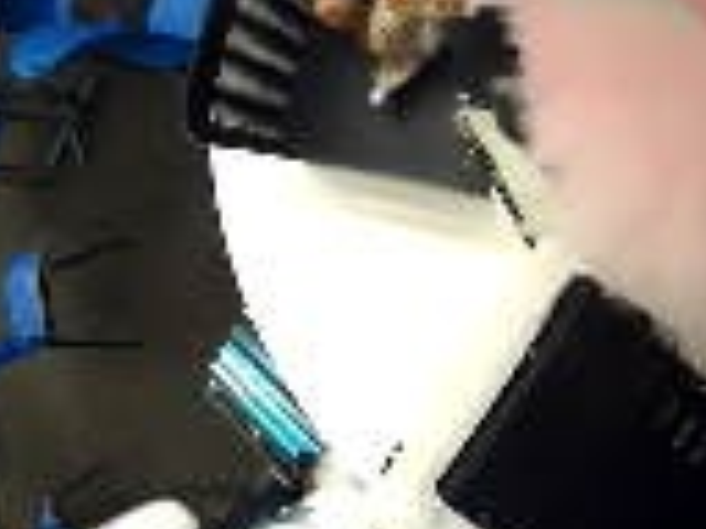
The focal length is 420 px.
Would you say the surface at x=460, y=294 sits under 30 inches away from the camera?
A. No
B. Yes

B

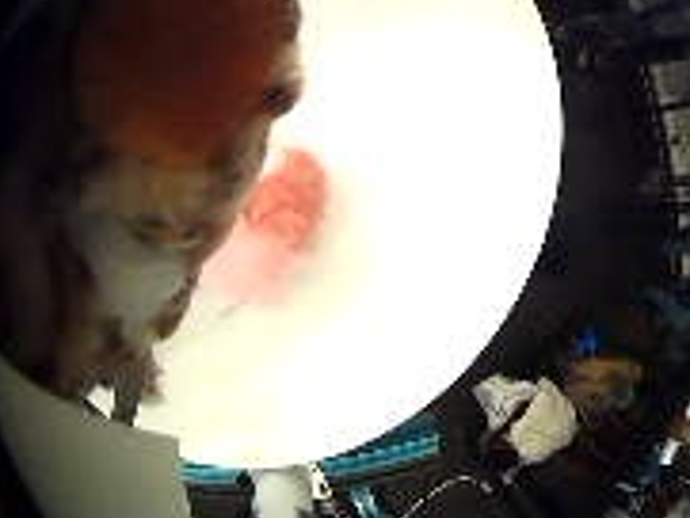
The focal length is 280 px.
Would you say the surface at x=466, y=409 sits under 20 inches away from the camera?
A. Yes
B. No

B

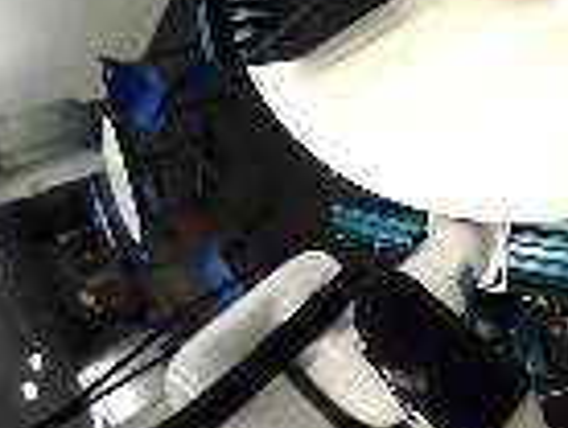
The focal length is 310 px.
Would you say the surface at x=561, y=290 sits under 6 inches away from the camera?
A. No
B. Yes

A

